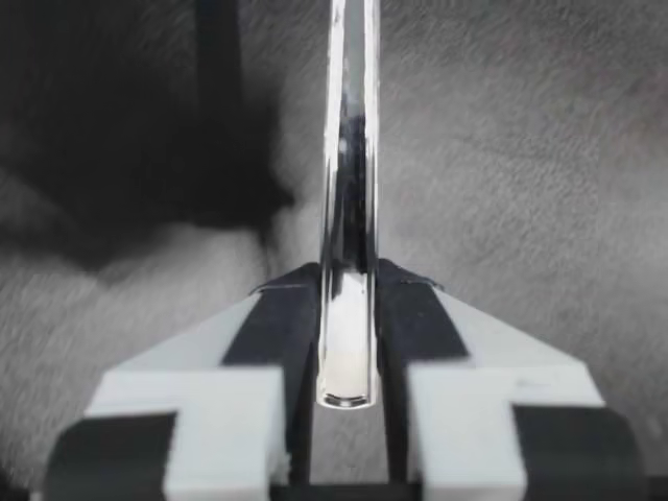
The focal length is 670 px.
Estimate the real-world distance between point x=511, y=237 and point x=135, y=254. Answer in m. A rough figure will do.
They're about 0.12 m apart.
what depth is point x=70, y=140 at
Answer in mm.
Around 165 mm.
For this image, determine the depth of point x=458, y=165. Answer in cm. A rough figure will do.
It's roughly 20 cm from the lens.
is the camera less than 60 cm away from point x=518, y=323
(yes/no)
Yes.
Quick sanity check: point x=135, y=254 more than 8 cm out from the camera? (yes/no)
Yes.
